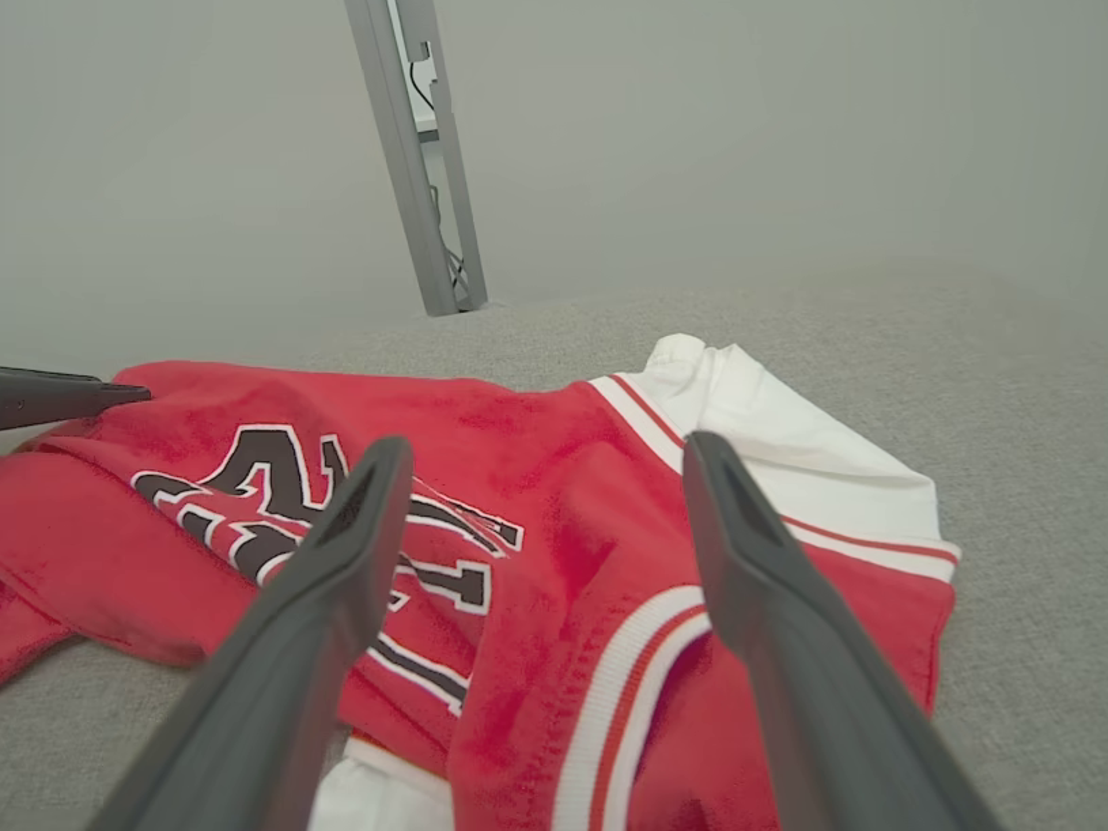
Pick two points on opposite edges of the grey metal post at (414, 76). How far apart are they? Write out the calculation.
Real size ≈ 7.4 cm
Edge pixels: (366, 86), (447, 71)
Size in the image = sqrt((447 - 366)^2 + (86 - 71)^2) = 82 px
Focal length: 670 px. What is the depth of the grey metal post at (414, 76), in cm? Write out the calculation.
Distance = focal length * real size / size in the image = 670 * 7.4 / 82 = 60.5 cm
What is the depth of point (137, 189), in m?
0.63
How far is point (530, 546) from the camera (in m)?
0.21
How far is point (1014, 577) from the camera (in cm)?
20.1
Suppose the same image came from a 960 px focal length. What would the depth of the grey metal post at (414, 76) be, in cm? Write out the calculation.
Distance = focal length * real size / size in the image = 960 * 7.4 / 82 = 86.6 cm
